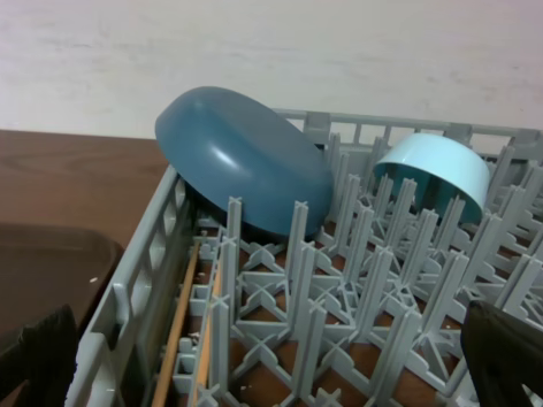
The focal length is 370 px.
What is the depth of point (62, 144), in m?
0.561
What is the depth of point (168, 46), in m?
0.538
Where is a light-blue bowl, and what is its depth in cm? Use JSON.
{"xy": [428, 159], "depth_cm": 35.0}
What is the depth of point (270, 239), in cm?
38.3
